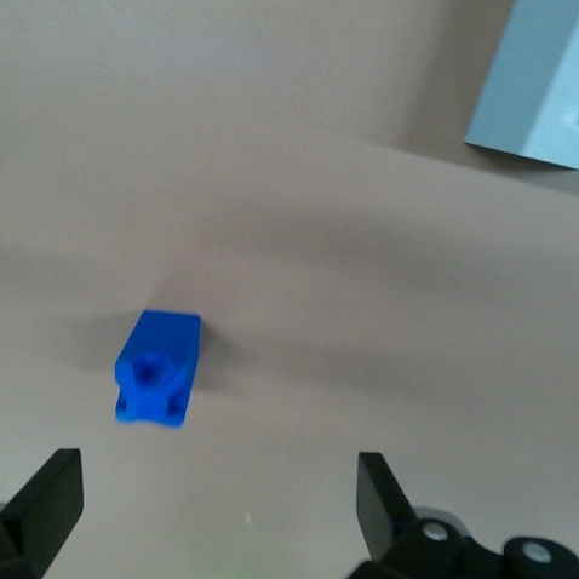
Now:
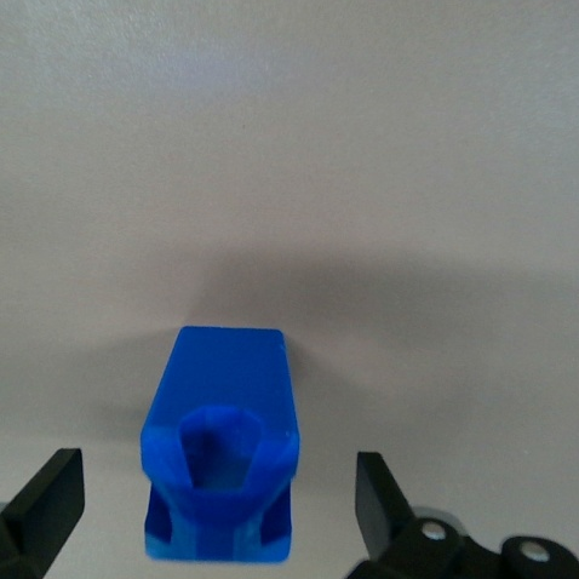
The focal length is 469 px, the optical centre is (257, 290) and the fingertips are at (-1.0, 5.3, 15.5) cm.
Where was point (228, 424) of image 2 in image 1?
[156, 363]
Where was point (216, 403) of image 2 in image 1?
[151, 353]
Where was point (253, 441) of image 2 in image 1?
[165, 370]
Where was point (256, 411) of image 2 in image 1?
[170, 357]
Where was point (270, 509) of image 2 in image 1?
[171, 398]
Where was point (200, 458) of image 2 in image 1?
[141, 376]
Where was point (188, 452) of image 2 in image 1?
[136, 373]
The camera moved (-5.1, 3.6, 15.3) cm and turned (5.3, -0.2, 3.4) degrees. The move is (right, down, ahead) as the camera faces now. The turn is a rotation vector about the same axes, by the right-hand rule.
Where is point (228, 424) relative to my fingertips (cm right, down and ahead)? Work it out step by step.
In image 1: (156, 363)
Lens distortion: small
Corrected for the turn = (156, 363) rotated by (-5.3, 0.2, -3.4) degrees = (162, 414)
Shift in x = 162 - 228 = -66 px
Pixels from centre = 162 - 257 = -95 px
Depth = (focal length × move right - pixels from centre × move ahead) / shift = (469 × (-5.1) - (-95) × 15.3) / (-66) = (-2391.9 - (-1453.5)) / (-66) = -938.4 / (-66) = 14.2 cm
Right of the camera = (x - centre x) × depth / focal length = (228 - 257) × 14.2 / 469 = -0.9 cm
Down from the camera = (y - centre y) × depth / focal length = (424 - 290) × 14.2 / 469 = 4.1 cm
From the fingertips = (right, down, depth) - fingertips = (-0.9, 4.1, 14.2) - (-1.0, 5.3, 15.5) = (0.1, -1.2, -1.3) cm
Between the fingers? maybe
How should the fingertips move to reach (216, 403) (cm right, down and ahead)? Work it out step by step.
In image 1: (151, 353)
Lens distortion: small
Corrected for the turn = (151, 353) rotated by (-5.3, 0.2, -3.4) degrees = (156, 404)
Shift in x = 156 - 216 = -60 px
Pixels from centre = 156 - 257 = -101 px
Depth = (focal length × move right - pixels from centre × move ahead) / shift = (469 × (-5.1) - (-101) × 15.3) / (-60) = (-2391.9 - (-1545.3)) / (-60) = -846.6 / (-60) = 14.1 cm
Right of the camera = (x - centre x) × depth / focal length = (216 - 257) × 14.1 / 469 = -1.2 cm
Down from the camera = (y - centre y) × depth / focal length = (403 - 290) × 14.1 / 469 = 3.4 cm
From the fingertips = (right, down, depth) - fingertips = (-1.2, 3.4, 14.1) - (-1.0, 5.3, 15.5) = (-0.2, -1.9, -1.4) cm
Between the fingers? no
